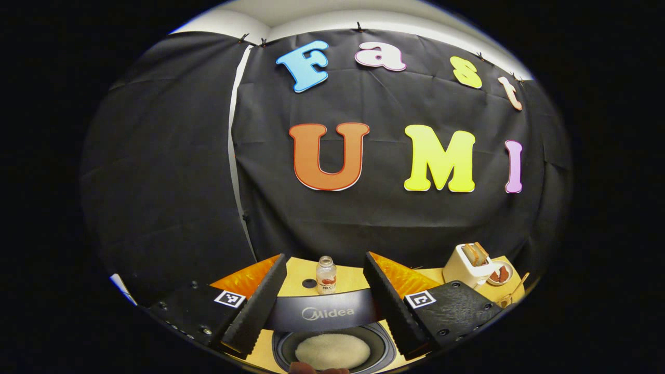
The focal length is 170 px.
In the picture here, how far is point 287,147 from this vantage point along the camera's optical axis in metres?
0.671

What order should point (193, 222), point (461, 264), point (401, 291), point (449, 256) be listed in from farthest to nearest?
point (449, 256) > point (193, 222) > point (461, 264) > point (401, 291)

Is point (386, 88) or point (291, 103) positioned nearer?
point (386, 88)

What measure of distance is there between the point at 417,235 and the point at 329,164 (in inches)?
20.58

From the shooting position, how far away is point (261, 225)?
2.477 feet

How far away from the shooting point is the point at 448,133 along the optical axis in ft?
1.815

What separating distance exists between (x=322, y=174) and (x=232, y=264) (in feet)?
2.242

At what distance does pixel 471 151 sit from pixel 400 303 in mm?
804

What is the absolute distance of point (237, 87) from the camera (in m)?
0.595

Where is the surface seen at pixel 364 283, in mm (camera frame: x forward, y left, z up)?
(526, -128, -416)

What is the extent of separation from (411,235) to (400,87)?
29.18 inches

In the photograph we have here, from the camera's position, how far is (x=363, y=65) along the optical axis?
537mm

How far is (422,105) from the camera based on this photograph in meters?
0.549

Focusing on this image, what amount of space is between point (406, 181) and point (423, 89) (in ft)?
1.595

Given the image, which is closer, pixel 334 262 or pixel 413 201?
pixel 413 201

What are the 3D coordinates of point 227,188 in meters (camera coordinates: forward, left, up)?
(0.653, 0.478, -0.001)

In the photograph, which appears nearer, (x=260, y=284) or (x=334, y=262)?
(x=260, y=284)

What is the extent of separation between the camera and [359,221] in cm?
66.9

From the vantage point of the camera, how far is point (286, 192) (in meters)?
0.688

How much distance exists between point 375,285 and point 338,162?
57.9cm

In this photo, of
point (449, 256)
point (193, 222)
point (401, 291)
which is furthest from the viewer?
point (449, 256)

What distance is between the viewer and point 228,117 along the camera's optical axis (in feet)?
1.982

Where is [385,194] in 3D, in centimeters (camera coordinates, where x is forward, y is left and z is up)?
(64.3, -21.7, -3.0)
